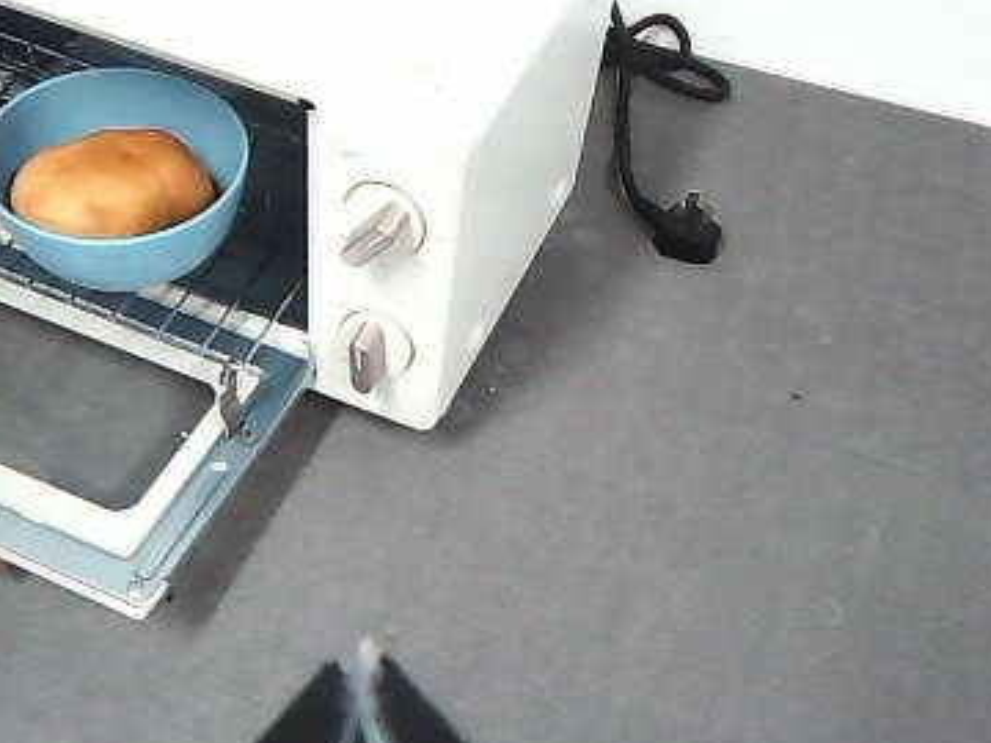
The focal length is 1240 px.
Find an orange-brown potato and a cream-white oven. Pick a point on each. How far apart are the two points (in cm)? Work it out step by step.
Orange-brown potato: at (114, 185), depth ≈ 53.2 cm
Cream-white oven: at (262, 1), depth ≈ 50.6 cm
Offset in the image plane ≈ 9.6 cm
Depth offset = 53.2 − 50.6 = 2.6 cm
Total distance = √(offset in the image plane² + depth offset²) = √(9.6² + 2.6²) = 9.9 cm
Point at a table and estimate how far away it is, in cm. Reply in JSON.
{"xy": [791, 540], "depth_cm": 60.4}
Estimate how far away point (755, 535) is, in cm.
60.6
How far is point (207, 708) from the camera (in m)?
0.538
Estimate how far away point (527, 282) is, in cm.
70.8
